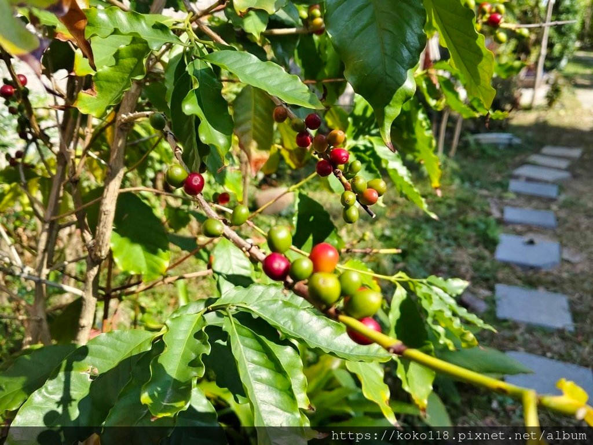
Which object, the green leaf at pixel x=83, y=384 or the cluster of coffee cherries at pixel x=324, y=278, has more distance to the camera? the green leaf
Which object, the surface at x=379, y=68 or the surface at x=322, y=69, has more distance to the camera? the surface at x=322, y=69
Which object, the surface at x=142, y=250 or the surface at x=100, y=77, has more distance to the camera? the surface at x=142, y=250
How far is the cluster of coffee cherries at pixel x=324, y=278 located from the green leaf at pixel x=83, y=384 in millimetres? 187 mm
